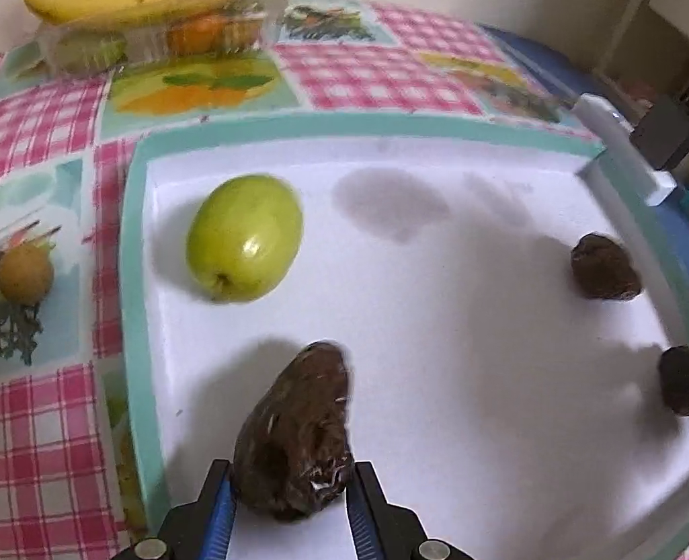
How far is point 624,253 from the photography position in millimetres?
182

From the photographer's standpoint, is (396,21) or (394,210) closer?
(394,210)

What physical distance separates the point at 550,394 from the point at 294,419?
0.119 metres

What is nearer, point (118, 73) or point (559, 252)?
point (559, 252)

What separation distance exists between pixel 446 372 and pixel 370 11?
1.241 ft

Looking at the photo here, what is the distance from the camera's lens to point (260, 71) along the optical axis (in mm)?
248

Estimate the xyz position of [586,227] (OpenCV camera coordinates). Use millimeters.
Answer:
(153, -40, 229)

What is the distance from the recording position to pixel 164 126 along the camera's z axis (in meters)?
0.198

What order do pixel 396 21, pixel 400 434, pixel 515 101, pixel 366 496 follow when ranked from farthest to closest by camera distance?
pixel 396 21 → pixel 515 101 → pixel 400 434 → pixel 366 496

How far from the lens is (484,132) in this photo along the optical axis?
0.708ft

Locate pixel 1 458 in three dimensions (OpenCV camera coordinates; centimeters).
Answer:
(-12.5, 6.0, 10.2)

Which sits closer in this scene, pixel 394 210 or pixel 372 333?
pixel 372 333

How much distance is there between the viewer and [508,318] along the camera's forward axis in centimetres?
17.5

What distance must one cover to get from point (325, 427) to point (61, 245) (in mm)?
144

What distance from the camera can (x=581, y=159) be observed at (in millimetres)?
249

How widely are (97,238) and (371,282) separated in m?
0.121

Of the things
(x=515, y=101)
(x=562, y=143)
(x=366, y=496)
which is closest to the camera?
(x=366, y=496)

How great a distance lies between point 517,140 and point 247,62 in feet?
0.596

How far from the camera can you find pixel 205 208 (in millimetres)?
132

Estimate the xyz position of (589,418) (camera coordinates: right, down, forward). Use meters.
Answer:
(0.115, 0.056, 0.158)

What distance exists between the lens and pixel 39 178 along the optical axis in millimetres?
171

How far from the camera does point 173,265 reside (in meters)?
0.155

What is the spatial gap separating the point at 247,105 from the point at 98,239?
0.371 ft
